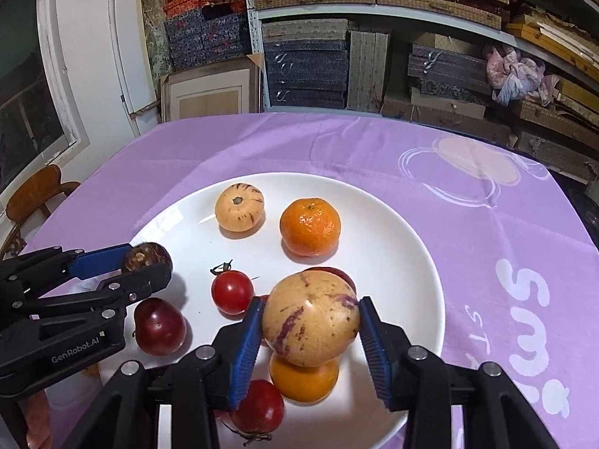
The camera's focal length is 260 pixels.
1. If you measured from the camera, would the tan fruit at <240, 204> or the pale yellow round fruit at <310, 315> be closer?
The pale yellow round fruit
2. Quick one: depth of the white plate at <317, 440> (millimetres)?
~110 millimetres
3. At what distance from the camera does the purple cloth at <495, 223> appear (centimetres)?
~24.2 centimetres
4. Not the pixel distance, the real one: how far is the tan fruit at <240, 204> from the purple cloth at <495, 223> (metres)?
~0.276 metres
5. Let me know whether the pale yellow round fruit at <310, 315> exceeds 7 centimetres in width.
No
